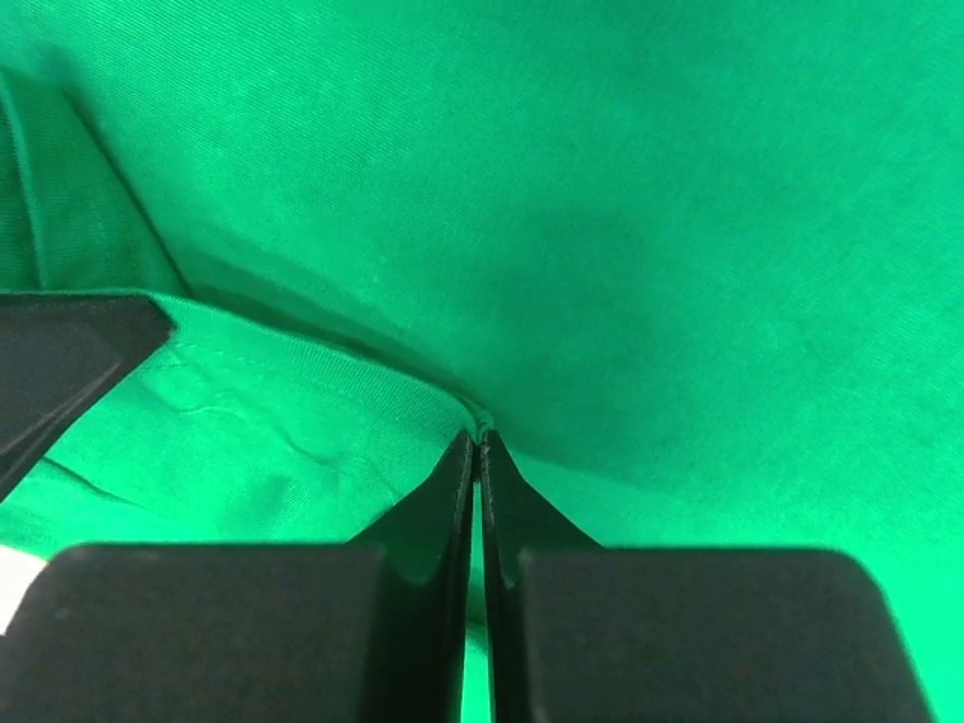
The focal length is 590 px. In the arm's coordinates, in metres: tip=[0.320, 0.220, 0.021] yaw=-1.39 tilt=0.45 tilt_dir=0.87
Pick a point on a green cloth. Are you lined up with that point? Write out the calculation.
Green cloth: pixel (640, 237)
Going straight down, the gripper lands at: (483, 432)
Gap right in the picture ≈ 0.032 m
Gap up in the picture ≈ 0.055 m
Picture right, in the arm's axes = (cos(yaw), sin(yaw)) = (cos(-1.39), sin(-1.39)) = (0.180, -0.984)
Picture up, in the arm's axes = (-sin(yaw), cos(yaw)) = (0.984, 0.180)
Move = gap right × picture right + gap up × picture up = 0.032 × (0.180, -0.984) + 0.055 × (0.984, 0.180) = (0.060, -0.022) m
Target = tip + move = (0.320, 0.220) + (0.060, -0.022) = (0.380, 0.198) m
Length of the move = √(0.060² + (-0.022)²) = 0.064 m
Lined up (within 0.02 m)? 0.064 ≥ 0.02, so no
